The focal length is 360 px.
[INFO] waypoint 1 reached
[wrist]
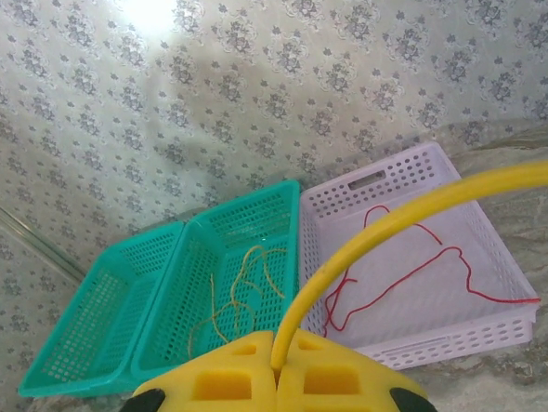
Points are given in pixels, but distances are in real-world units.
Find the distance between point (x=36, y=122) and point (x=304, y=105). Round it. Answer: 53 cm.
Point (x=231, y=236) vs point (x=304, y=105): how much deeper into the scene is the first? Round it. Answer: 13 cm.
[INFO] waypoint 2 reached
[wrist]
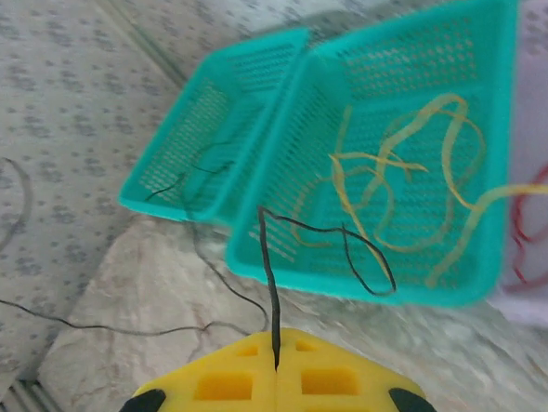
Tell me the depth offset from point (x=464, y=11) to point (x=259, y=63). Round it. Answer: 26 cm.
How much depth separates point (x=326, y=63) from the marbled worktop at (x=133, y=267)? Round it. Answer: 14 cm.
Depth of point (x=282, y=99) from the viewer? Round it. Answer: 50 cm.
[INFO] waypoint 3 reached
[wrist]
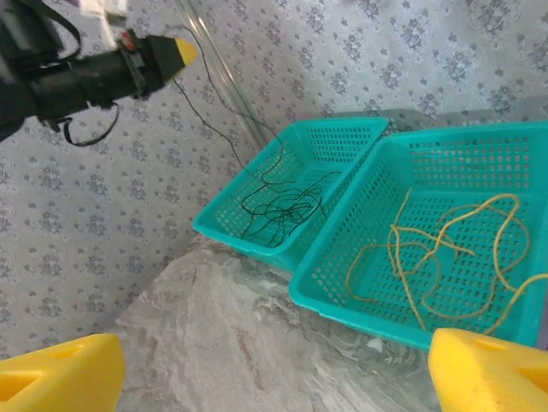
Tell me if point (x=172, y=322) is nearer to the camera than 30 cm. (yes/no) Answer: No.
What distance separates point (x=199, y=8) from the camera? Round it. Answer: 83 cm.
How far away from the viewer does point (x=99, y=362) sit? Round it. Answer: 8 cm.
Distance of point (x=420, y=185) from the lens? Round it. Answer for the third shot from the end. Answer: 64 cm.
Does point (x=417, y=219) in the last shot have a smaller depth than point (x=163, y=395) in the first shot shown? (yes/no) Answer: No.
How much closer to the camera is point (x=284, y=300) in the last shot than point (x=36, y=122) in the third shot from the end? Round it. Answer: 12 cm.
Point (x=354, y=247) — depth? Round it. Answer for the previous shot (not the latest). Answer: 43 cm.
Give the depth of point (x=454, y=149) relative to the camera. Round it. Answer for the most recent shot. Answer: 56 cm.
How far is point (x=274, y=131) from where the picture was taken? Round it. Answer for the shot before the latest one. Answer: 46 cm.
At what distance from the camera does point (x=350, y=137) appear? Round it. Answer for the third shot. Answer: 74 cm.
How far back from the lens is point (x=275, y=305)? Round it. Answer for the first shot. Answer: 61 cm.
